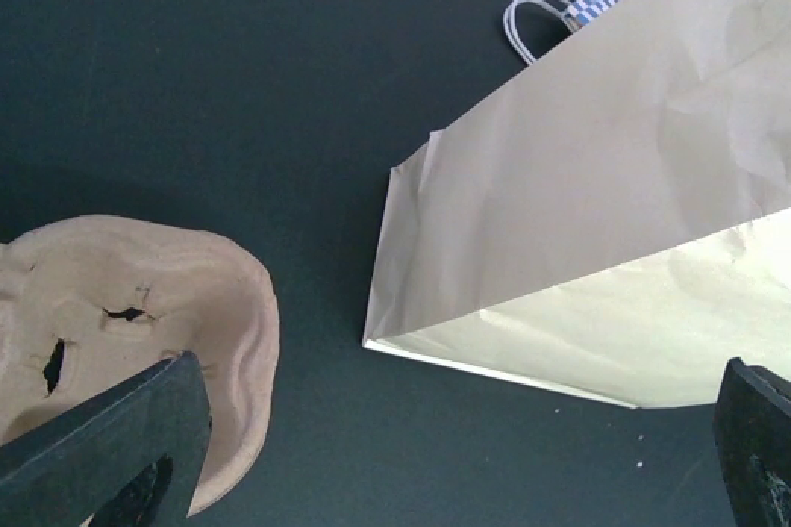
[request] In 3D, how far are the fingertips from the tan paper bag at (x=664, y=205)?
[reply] Something like 9.8 cm.
